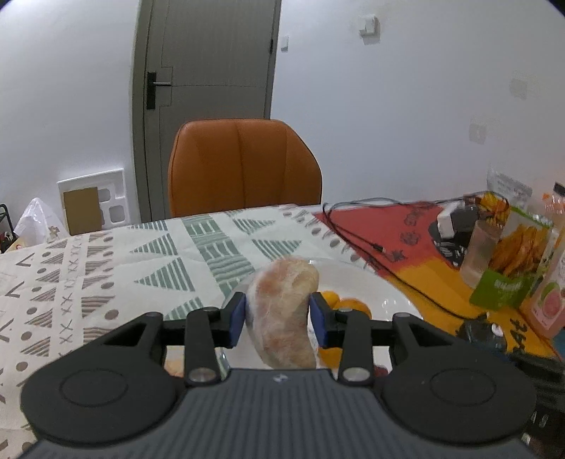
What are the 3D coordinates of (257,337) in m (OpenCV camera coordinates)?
(-0.011, 0.053, 0.130)

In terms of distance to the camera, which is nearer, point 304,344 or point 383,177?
point 304,344

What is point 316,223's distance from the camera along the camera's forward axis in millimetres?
455

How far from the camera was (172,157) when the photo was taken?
0.586 metres

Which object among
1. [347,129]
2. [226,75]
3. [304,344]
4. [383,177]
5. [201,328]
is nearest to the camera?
[201,328]

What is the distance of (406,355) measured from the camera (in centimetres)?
6.6

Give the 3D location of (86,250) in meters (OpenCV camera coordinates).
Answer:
(-0.312, 0.023, 0.339)

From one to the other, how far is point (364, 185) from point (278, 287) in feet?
3.230

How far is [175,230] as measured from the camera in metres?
0.418

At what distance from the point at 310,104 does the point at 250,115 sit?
0.500 meters

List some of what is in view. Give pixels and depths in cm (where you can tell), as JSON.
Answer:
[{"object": "peeled pomelo segment", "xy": [284, 311], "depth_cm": 13.5}, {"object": "white plate", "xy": [385, 286], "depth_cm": 28.7}, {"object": "black cable", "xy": [371, 244]}, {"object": "orange chair", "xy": [244, 166], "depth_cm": 75.4}]

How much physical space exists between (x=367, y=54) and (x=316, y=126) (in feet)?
1.556

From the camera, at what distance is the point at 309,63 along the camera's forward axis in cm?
116.2

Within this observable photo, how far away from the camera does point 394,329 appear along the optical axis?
0.286 feet

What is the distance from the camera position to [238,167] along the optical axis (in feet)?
2.428

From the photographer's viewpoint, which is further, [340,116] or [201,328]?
[340,116]

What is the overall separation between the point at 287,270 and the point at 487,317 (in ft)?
1.136

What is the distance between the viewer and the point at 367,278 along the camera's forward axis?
300 mm
